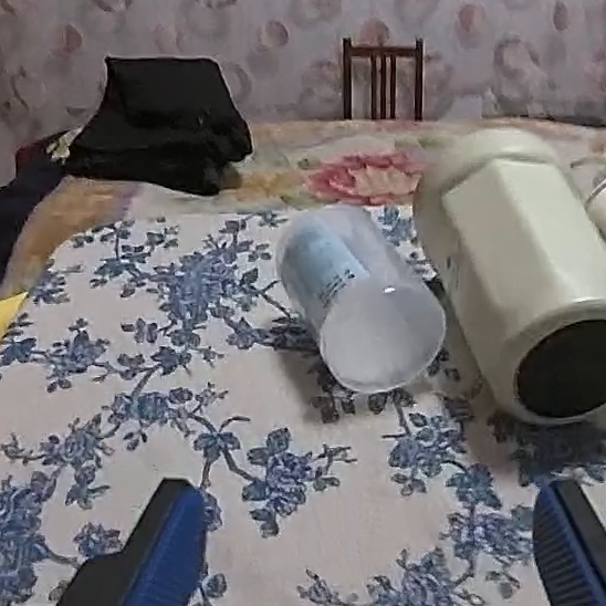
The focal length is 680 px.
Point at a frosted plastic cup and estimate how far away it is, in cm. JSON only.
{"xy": [363, 293], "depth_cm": 28.1}
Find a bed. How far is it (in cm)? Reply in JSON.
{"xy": [416, 543], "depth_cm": 23.2}
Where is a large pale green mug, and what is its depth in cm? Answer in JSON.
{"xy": [529, 277], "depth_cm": 25.8}
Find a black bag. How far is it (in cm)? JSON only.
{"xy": [164, 114], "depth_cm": 115.5}
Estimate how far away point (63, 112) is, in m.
1.97
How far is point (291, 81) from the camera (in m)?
2.03
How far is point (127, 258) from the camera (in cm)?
40.6
